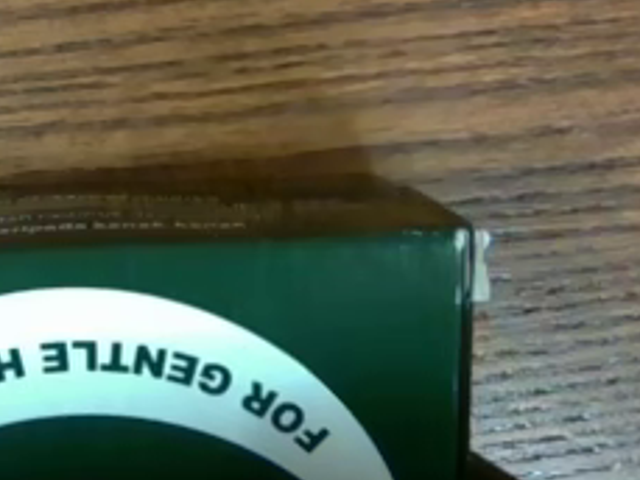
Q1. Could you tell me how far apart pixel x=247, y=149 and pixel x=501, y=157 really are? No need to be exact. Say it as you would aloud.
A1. Three centimetres.

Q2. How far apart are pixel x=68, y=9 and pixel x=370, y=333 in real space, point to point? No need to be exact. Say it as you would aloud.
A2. Four centimetres.

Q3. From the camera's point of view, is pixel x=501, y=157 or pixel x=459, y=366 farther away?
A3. Pixel x=501, y=157.

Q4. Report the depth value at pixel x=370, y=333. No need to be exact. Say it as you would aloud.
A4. Seven centimetres.

